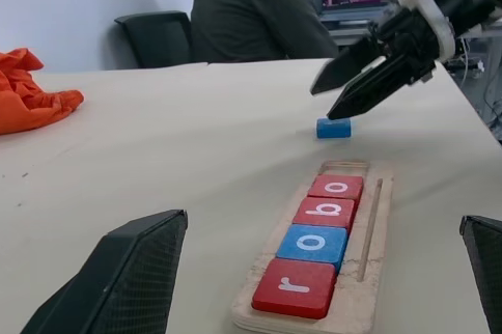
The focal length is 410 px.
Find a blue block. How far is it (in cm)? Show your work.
Pixel: (306, 243)
Opposite edges: (285, 237), (344, 250)
Size in pixels = √((344 − 285)² + (250 − 237)²) = 60 px
Real size ≈ 3.0 cm
Distance = focal length × real size ÷ size in pixels = 410 × 3.0 ÷ 60 = 20.5 cm
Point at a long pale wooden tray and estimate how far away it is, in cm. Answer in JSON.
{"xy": [347, 324], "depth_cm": 15.4}
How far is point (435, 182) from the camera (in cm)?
26.6
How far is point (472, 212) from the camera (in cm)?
23.1
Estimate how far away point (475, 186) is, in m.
0.259
